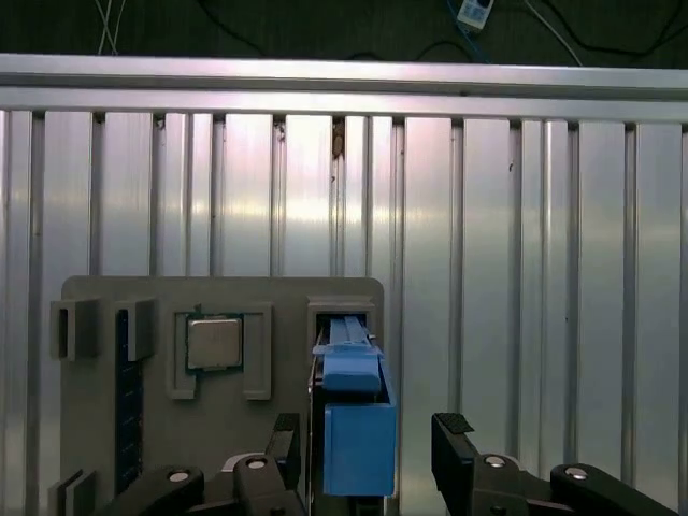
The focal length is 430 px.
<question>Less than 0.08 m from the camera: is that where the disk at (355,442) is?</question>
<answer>No</answer>
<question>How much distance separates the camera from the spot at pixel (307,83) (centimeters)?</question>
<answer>About 28.6 cm</answer>
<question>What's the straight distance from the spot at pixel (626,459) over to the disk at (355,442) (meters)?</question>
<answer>About 0.267 m</answer>
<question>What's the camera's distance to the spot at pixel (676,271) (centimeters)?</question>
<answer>About 29.0 cm</answer>
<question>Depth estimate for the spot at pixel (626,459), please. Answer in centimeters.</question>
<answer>About 28.9 cm</answer>
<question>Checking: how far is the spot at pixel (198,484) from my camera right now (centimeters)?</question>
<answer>About 10.3 cm</answer>
